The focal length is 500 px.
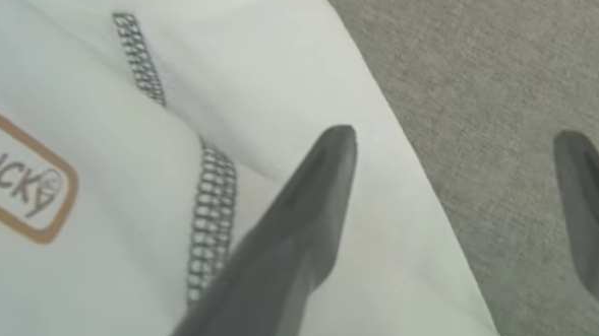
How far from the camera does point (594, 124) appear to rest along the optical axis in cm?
13.4

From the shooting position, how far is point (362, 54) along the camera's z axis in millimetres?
151

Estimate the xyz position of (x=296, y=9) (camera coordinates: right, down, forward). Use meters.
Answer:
(-0.001, -0.047, 0.151)

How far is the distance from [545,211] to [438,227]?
31 mm

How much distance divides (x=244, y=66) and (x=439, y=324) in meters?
0.086

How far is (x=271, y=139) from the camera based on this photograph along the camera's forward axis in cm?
14.2

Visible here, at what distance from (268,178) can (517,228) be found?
68mm

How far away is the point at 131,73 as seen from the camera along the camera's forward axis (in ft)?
0.501

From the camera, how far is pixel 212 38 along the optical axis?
151 mm

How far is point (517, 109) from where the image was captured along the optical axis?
0.139m

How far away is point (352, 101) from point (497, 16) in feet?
0.181

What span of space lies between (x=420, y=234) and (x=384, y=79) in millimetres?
47

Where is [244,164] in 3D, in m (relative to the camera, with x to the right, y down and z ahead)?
(-0.013, -0.001, 0.142)

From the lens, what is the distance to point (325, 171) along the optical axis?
97 millimetres

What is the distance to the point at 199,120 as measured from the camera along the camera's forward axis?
5.78 inches

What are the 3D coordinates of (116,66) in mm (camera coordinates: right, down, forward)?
(-50, -29, 154)

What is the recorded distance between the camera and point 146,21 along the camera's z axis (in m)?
0.155

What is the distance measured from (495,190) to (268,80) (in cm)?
7.1
